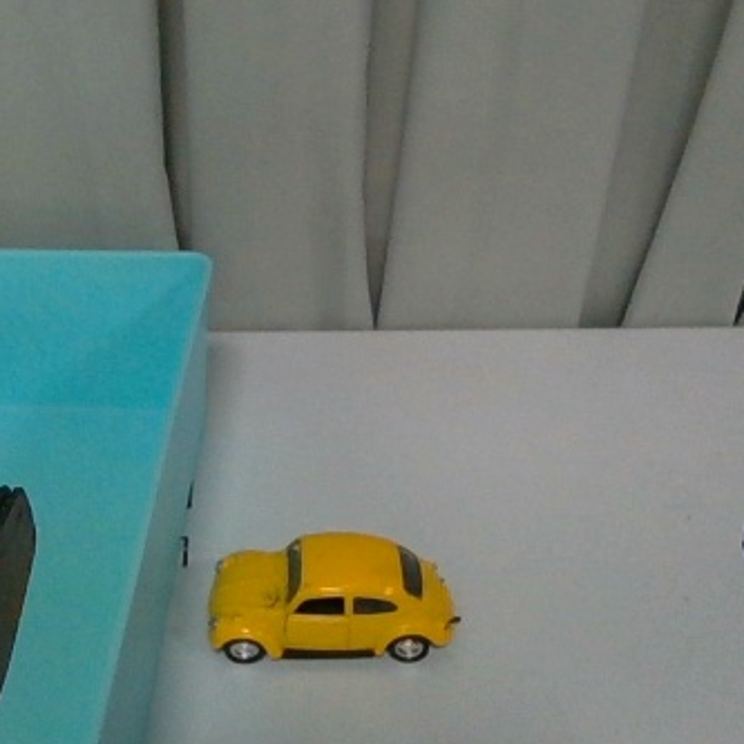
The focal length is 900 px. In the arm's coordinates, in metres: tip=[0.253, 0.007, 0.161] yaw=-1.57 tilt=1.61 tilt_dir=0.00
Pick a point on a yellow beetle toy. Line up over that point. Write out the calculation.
Yellow beetle toy: at (334, 595)
Going straight down, the gripper lands: below the image
Gap right in the image ≈ 0.012 m
Gap up in the image ≈ 0.180 m
Image right, in the arm's axes = (cos(yaw), sin(yaw)) = (cos(-1.57), sin(-1.57)) = (0.001, -1.000)
Image up, in the arm's axes = (-sin(yaw), cos(yaw)) = (1.000, 0.001)
Move = gap right · image right + gap up · image up = 0.012 · (0.001, -1.000) + 0.180 · (1.000, 0.001) = (0.180, -0.012) m
New position = tip + move = (0.253, 0.007) + (0.180, -0.012) = (0.433, -0.005) m
Length of the move = √(0.180² + (-0.012)²) = 0.180 m
Lined up to begin with (within 0.02 m)? 0.180 ≥ 0.02, so no
